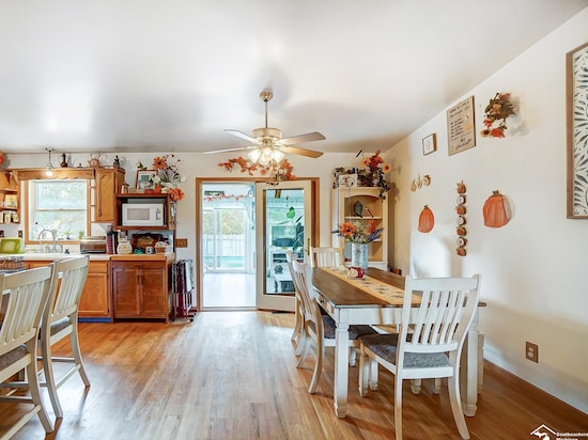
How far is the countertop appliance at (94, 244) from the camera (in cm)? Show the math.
Edges: (79, 244), (106, 244)
Real size ≈ 36.3 cm
Size in the image = 106 − 79 = 27 px
Focal length ≈ 310 px
Depth = focal length × real size / size in the image = 310 × 36.3 / 27 = 416.8 cm
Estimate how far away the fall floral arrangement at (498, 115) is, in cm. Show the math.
Edges: (498, 92), (498, 138)
Real size ≈ 34.4 cm
Size in the image = 138 − 92 = 46 px
Depth = focal length × real size / size in the image = 310 × 34.4 / 46 = 231.8 cm
